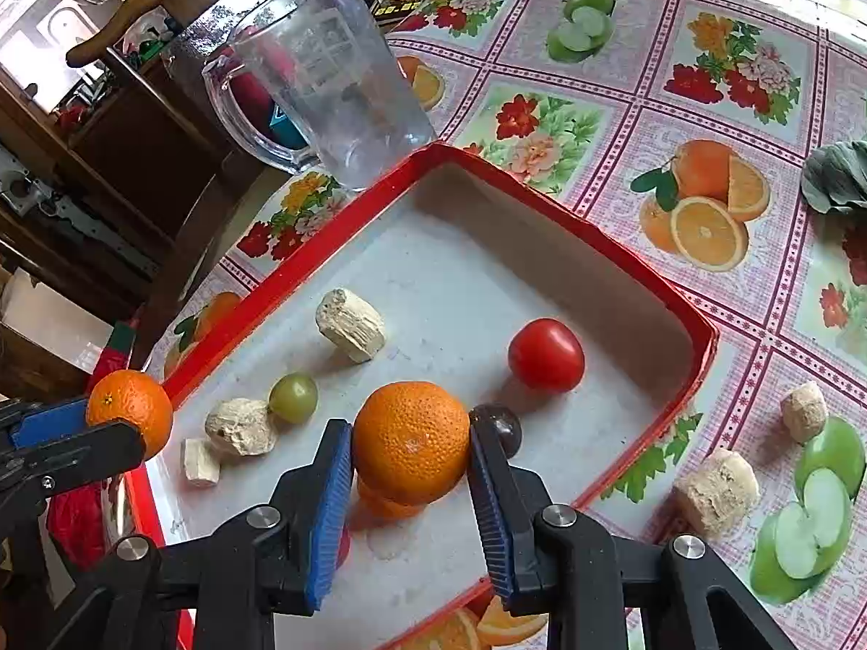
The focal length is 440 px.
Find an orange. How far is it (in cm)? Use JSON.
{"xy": [409, 445], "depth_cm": 10.9}
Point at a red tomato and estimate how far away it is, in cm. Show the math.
Position in the image: (545, 354)
Endpoints: (523, 382), (572, 333)
Span in pixels = sqrt((572 - 523)**2 + (382 - 333)**2) = 69 px
Real span ~ 2.9 cm
Distance from the camera = focal length * real span / span in pixels = 440 * 2.9 / 69 = 18.5 cm
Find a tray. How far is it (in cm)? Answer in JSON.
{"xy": [453, 249], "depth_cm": 25.3}
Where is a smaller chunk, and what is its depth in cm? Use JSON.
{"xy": [240, 428], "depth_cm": 21.8}
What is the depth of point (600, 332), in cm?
19.6
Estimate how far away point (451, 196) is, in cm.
27.1
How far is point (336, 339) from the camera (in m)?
0.225
